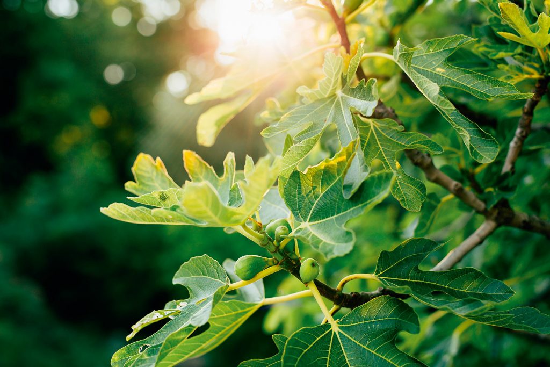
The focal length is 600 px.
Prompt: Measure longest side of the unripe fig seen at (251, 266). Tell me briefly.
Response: Somewhere around 3.2 cm.

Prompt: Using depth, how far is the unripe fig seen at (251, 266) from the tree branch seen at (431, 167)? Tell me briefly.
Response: 23.4 cm

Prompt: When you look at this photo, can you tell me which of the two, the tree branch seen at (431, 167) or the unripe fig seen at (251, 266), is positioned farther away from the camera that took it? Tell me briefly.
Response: The farther one is the tree branch.

